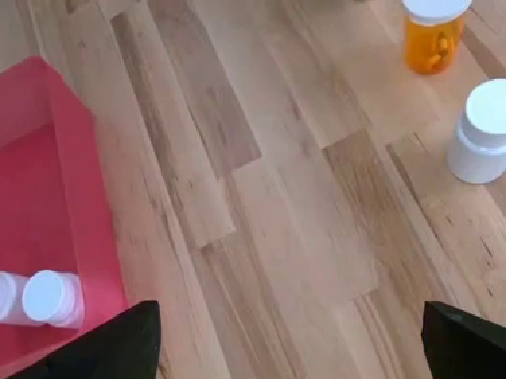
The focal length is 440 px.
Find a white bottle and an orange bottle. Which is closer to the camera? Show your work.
White bottle: pixel (498, 106), depth ≈ 24.5 cm
Orange bottle: pixel (432, 49), depth ≈ 31.0 cm
Comparison: 24.5 < 31.0
Closer: white bottle
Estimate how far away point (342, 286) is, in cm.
31.6
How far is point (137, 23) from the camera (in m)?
0.443
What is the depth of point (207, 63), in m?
0.404
